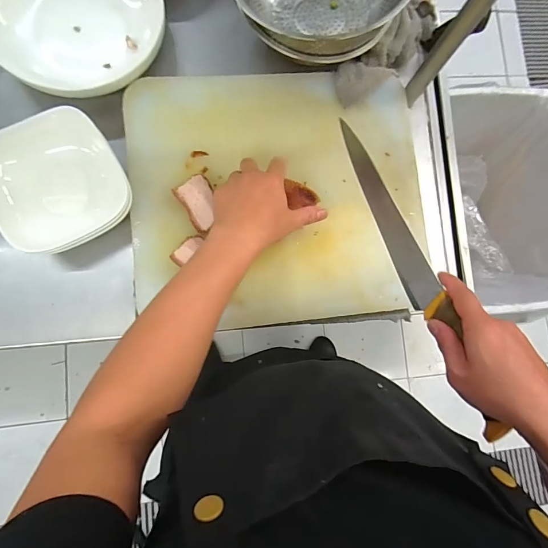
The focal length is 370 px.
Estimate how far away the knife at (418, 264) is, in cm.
39.7
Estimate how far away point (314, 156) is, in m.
0.482
